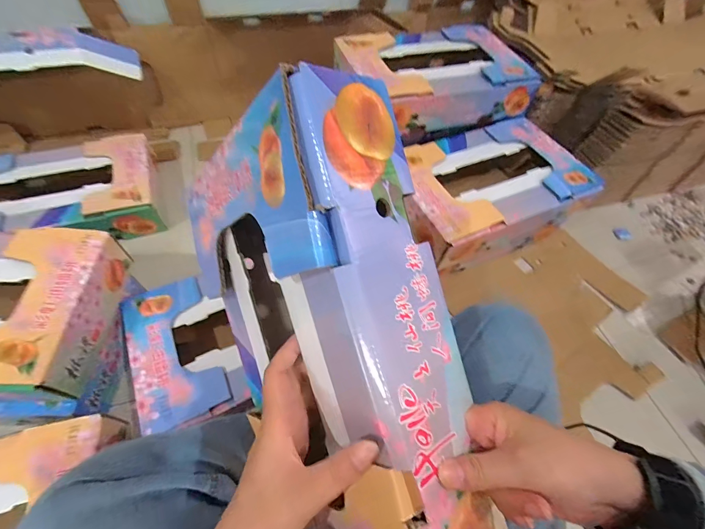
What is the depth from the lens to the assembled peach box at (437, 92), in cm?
78.2
